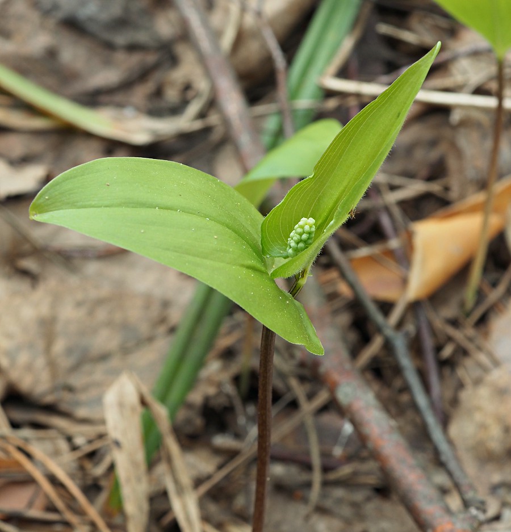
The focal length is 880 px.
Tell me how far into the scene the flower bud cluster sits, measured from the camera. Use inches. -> 6.3
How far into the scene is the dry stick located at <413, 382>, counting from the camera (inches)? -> 9.7
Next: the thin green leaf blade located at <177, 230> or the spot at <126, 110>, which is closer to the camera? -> thin green leaf blade located at <177, 230>
